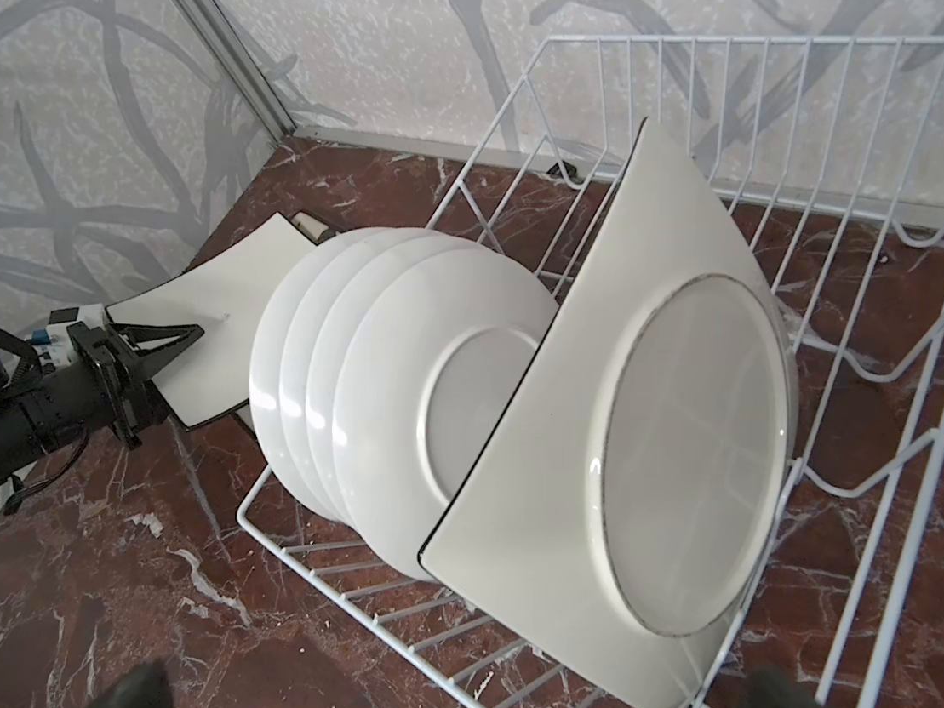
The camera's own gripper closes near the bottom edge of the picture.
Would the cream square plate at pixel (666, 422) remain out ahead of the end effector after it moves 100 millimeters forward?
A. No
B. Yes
B

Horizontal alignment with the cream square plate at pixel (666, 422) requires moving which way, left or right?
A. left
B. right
B

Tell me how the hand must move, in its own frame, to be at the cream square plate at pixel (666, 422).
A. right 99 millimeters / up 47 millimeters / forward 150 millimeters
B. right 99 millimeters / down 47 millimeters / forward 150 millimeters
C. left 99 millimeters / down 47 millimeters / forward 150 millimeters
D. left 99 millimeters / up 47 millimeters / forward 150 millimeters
B

